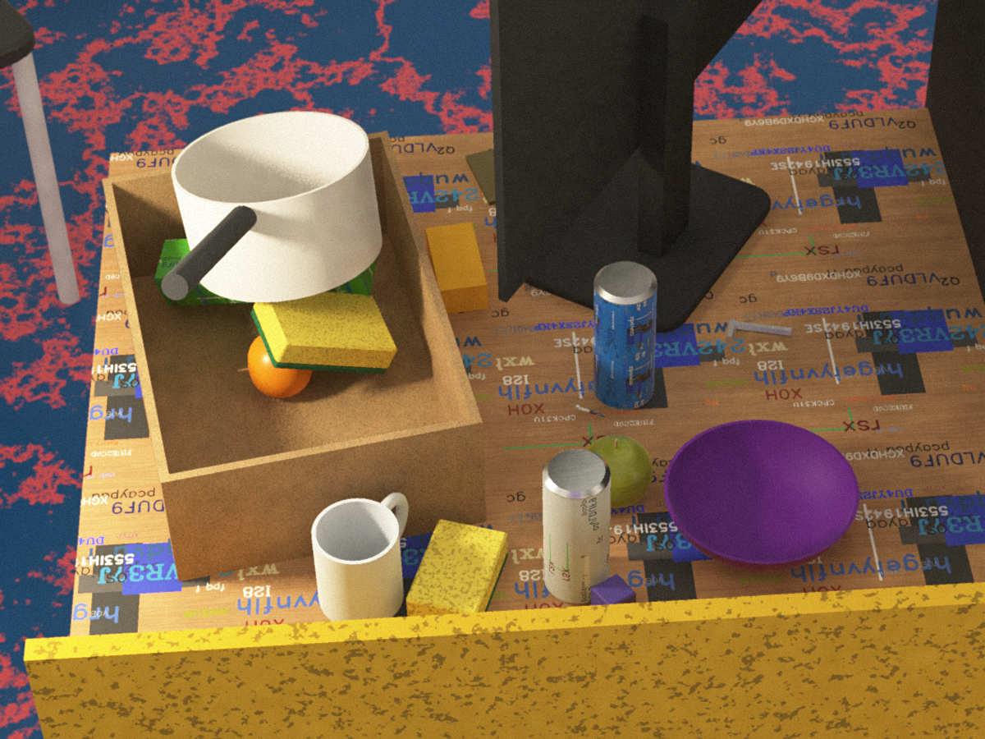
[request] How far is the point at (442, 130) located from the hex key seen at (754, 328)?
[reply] roughly 1.56 m
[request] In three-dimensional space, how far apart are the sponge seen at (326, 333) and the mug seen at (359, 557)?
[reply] Roughly 0.21 m in a straight line.
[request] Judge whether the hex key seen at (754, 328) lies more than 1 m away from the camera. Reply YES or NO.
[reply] YES
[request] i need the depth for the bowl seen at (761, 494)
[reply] The camera is 2.07 m from the bowl seen at (761, 494).
